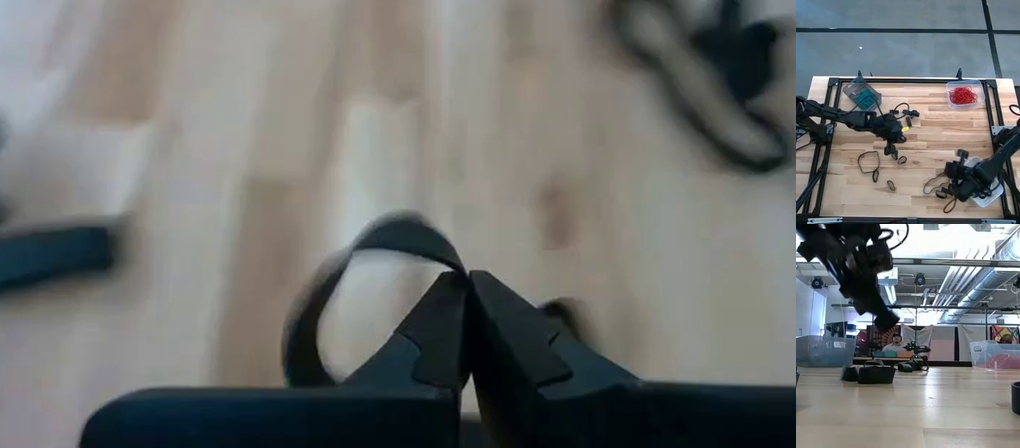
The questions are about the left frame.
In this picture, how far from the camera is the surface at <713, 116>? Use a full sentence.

The range from the camera to the surface at <713, 116> is 26.9 cm.

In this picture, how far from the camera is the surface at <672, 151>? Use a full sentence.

The range from the camera to the surface at <672, 151> is 25.5 cm.

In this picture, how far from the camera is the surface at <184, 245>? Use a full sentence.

The range from the camera to the surface at <184, 245> is 19.8 cm.

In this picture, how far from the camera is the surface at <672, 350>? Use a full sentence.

The range from the camera to the surface at <672, 350> is 21.4 cm.

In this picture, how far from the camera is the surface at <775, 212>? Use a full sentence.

The range from the camera to the surface at <775, 212> is 25.1 cm.

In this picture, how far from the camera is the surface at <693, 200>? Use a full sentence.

The range from the camera to the surface at <693, 200> is 24.5 cm.

